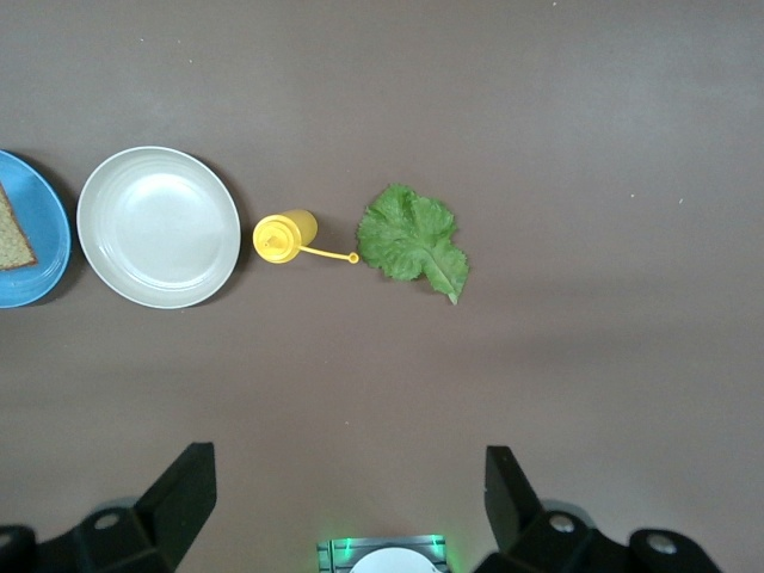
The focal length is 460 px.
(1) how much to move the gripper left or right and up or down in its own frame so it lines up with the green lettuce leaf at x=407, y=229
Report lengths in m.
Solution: Right 0.043 m / up 0.084 m
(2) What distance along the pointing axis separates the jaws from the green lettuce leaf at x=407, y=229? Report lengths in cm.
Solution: 42.9 cm
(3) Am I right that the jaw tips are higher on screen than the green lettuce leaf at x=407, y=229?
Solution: No
